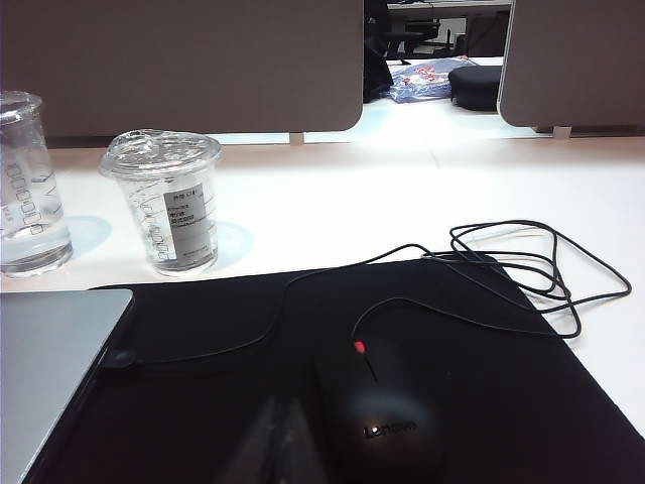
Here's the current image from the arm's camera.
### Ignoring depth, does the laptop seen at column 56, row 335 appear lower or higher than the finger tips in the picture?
Higher

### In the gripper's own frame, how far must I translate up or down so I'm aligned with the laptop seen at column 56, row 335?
Down: 5.2 inches

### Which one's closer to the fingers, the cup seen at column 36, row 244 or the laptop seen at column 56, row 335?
The laptop

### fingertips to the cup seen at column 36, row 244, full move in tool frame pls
Left: 9.9 inches, down: 5.2 inches and forward: 10.8 inches

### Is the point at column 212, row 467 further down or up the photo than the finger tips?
Down

